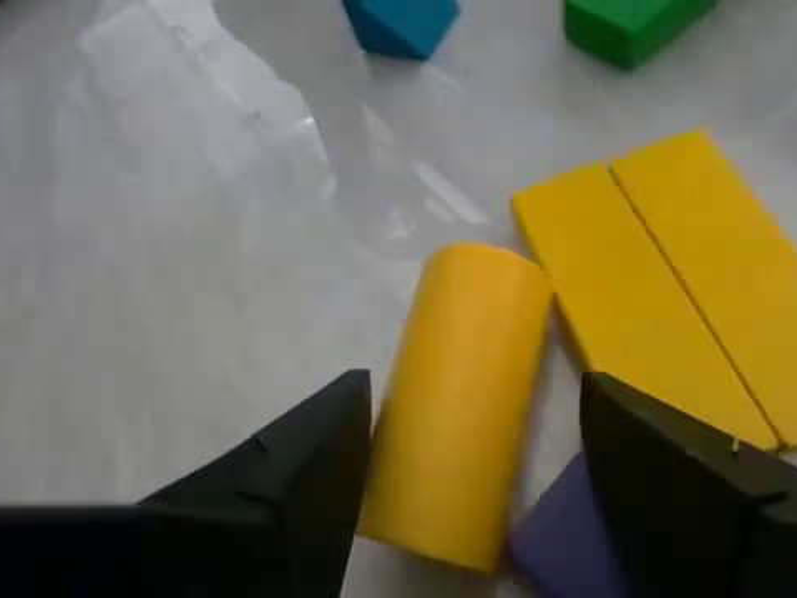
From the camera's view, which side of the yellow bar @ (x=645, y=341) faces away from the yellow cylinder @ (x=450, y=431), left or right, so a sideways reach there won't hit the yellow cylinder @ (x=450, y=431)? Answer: right
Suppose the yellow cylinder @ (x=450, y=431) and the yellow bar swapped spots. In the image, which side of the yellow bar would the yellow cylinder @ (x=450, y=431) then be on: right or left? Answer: right
